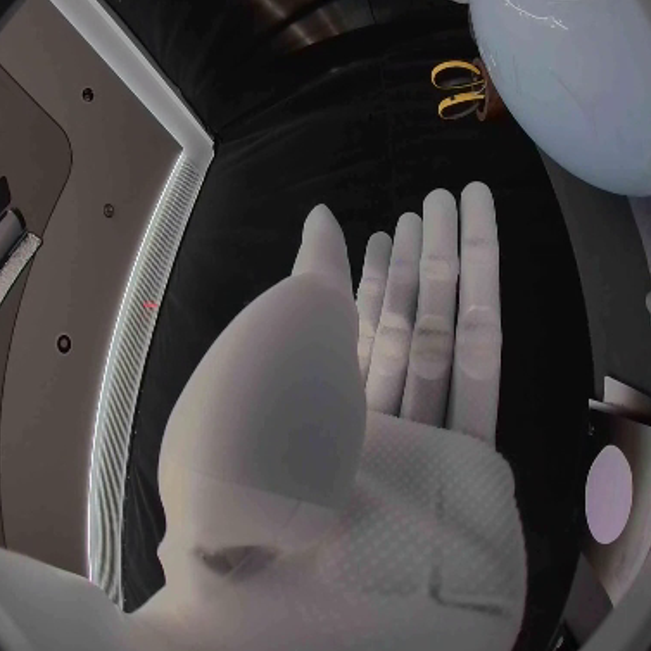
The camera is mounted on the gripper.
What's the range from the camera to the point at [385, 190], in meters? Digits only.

0.774

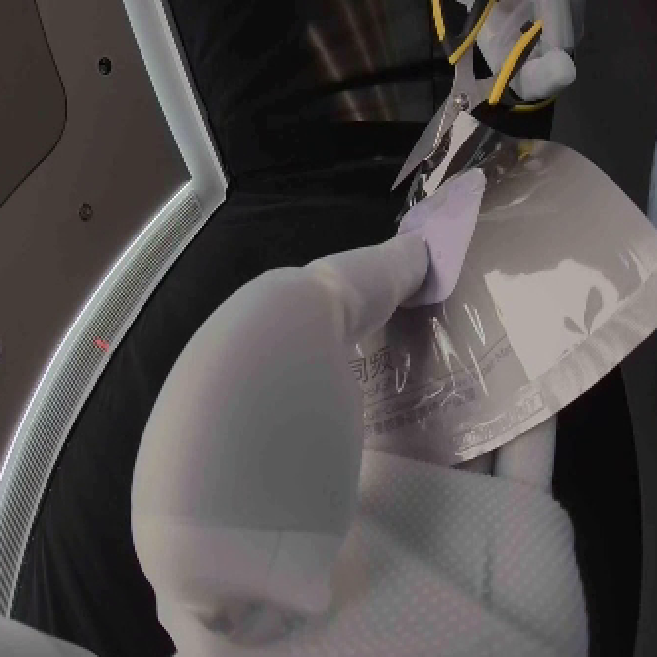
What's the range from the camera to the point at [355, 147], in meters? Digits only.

1.215

